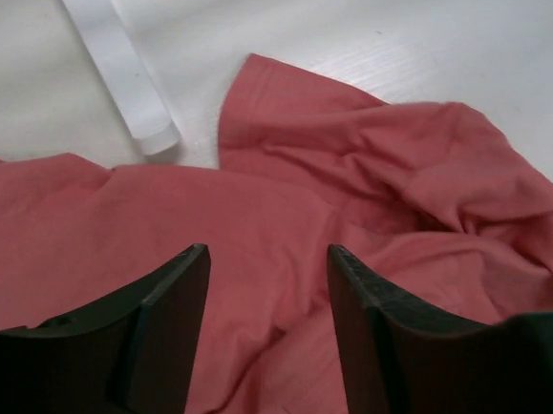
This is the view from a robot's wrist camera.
- What's the range from the camera to the point at <478, 140>?
- About 10.1 inches.
- Estimate how far the point at <449, 149> lies from the point at <478, 140> in the physical scene.
- About 0.8 inches.
- please estimate depth for the point at <285, 329>
- About 9.1 inches.
- The point at <164, 371> is how far from the point at <301, 242>?
- About 5.6 inches.
- distance camera the point at <506, 1>
- About 11.3 inches.
- The point at <373, 4> to the point at <506, 1>, how far?
- About 4.1 inches.
